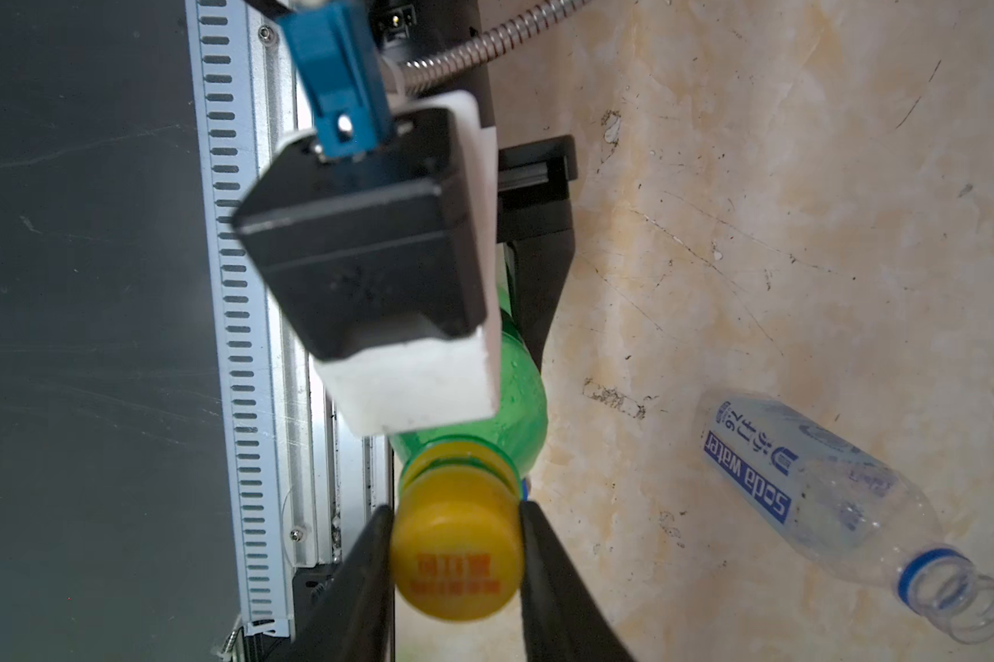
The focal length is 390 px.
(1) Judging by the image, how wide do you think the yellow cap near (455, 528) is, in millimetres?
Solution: roughly 27 mm
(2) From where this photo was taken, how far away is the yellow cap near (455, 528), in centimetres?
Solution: roughly 7.9 cm
